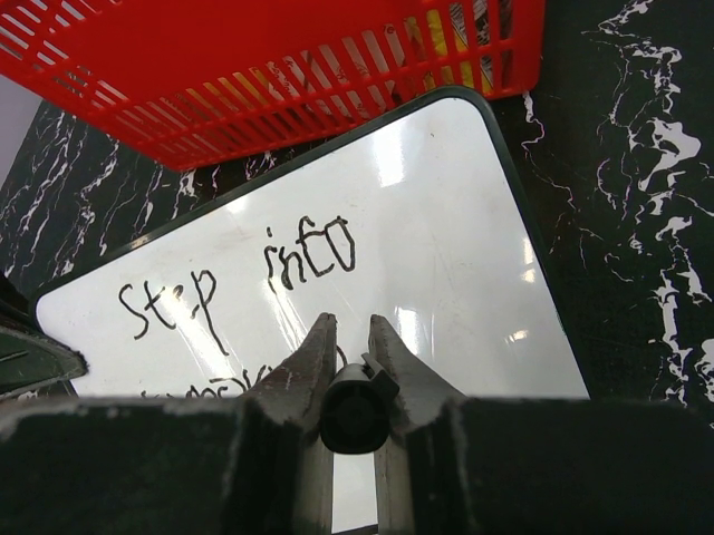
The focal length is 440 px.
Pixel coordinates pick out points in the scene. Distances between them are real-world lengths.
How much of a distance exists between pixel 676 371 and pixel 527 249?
0.417ft

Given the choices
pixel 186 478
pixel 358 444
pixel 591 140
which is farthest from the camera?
pixel 591 140

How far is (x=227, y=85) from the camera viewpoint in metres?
0.346

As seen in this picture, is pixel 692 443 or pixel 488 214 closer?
pixel 692 443

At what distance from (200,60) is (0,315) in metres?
0.217

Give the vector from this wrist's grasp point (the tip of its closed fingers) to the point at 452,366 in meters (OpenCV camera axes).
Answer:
(0.047, 0.028, 0.070)

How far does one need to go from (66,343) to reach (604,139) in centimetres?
38.7

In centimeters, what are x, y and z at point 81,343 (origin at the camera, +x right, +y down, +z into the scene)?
(-17.3, 4.4, 26.9)

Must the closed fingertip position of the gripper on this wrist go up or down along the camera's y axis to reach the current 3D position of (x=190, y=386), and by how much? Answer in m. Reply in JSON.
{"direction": "down", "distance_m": 0.048}

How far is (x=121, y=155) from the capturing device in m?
0.557

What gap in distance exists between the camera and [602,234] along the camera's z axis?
0.285m

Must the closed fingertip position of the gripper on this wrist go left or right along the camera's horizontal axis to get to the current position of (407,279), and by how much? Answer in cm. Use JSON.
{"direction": "right", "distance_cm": 2.4}

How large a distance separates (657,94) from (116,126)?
0.446m

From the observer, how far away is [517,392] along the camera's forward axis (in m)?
0.215

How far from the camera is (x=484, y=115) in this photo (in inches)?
7.63

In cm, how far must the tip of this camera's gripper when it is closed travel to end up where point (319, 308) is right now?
8.1

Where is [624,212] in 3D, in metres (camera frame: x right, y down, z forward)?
(0.173, -0.040, 0.285)

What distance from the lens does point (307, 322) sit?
23.1 centimetres

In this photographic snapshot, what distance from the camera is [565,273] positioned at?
0.938 feet

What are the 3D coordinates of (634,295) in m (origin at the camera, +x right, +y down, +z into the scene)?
(0.167, 0.014, 0.265)

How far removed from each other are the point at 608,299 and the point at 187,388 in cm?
26.2

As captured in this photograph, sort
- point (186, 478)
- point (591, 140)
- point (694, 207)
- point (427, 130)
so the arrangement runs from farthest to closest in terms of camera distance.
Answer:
point (591, 140) > point (694, 207) > point (427, 130) > point (186, 478)

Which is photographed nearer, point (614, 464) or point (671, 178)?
point (614, 464)

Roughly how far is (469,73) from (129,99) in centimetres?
27.8

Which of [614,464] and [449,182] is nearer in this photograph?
[614,464]

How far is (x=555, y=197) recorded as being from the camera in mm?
307

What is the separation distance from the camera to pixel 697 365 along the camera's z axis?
0.239 m
